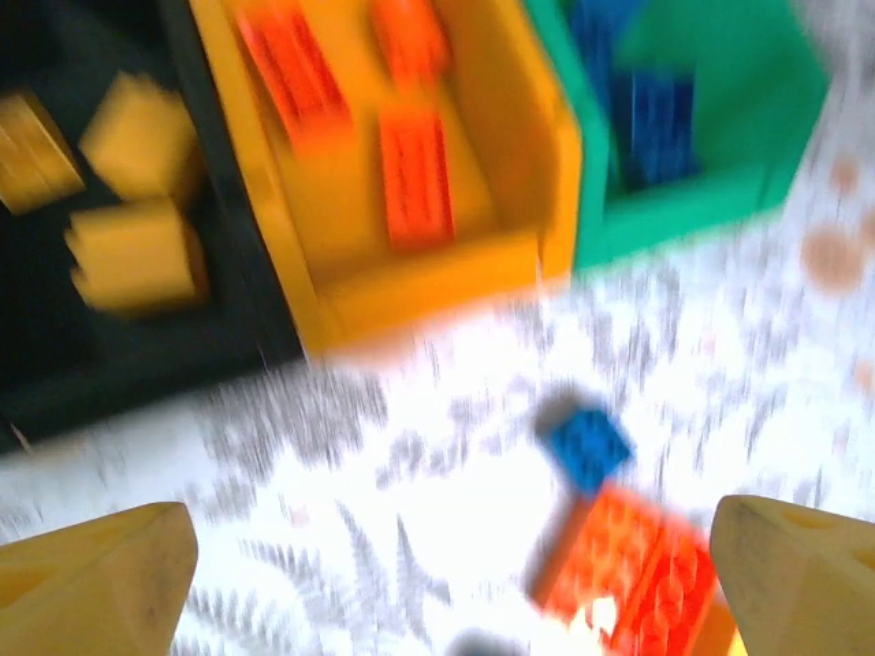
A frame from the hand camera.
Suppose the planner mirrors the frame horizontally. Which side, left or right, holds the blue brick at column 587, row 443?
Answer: left
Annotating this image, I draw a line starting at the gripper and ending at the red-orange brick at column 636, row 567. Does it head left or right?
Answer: right
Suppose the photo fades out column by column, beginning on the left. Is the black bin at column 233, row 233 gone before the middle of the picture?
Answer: yes
